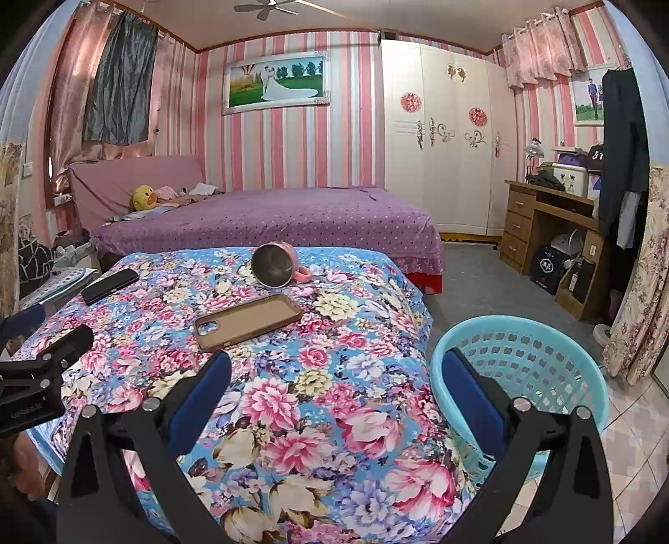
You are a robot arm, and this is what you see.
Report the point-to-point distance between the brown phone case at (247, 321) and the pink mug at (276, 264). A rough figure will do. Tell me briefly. approx 155 mm
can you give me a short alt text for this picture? a bedroom with striped walls, a purple bed and a flowery cloth in front, seen between black gripper jaws.
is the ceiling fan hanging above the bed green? no, it's dark grey or black
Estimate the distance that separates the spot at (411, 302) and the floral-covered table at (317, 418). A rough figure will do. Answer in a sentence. My estimate is 349 mm.
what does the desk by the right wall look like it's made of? wood
